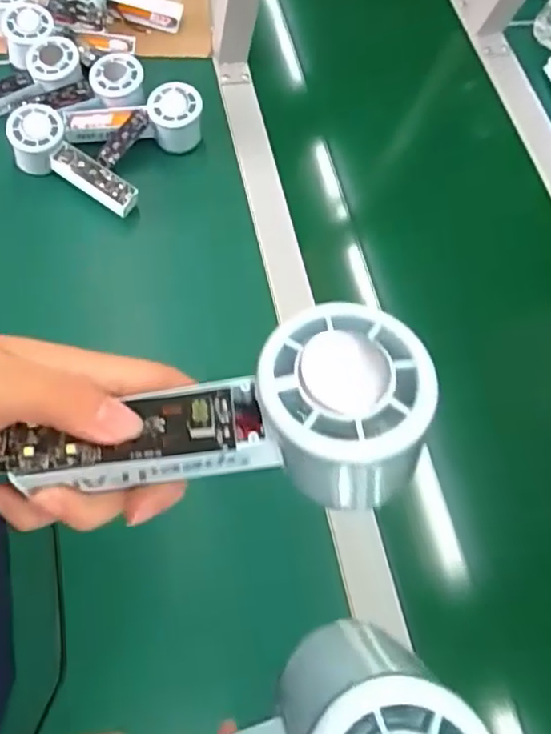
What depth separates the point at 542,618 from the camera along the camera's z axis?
1042mm

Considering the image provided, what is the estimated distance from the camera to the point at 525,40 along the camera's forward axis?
804 mm

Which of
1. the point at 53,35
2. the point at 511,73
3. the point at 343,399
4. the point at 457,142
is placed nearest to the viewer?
the point at 343,399

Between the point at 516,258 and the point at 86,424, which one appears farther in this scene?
the point at 516,258

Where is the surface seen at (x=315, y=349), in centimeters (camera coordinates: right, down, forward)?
(1.3, -0.8, 22.6)

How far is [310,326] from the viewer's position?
0.23 m

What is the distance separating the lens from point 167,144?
629mm

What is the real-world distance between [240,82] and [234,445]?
58.5 cm

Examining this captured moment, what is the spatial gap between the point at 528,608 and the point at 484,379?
33.4cm

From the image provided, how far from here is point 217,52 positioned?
2.230 ft

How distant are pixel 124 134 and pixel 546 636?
0.90m

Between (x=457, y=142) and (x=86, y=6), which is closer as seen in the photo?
(x=86, y=6)

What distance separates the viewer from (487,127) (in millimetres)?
992

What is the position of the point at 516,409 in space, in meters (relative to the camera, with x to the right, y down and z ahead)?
(0.384, 0.052, 1.133)

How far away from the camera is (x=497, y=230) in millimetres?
1091

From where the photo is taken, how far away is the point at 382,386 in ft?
0.72

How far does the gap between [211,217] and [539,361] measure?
2.198 ft

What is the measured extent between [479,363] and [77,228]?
763 mm

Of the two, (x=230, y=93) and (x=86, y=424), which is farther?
(x=230, y=93)

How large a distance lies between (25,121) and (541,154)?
0.63 m

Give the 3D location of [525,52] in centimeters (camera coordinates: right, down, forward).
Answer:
(32.2, -40.8, 79.0)

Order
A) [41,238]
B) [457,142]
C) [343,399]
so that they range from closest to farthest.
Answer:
[343,399], [41,238], [457,142]

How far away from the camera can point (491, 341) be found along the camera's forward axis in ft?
3.76
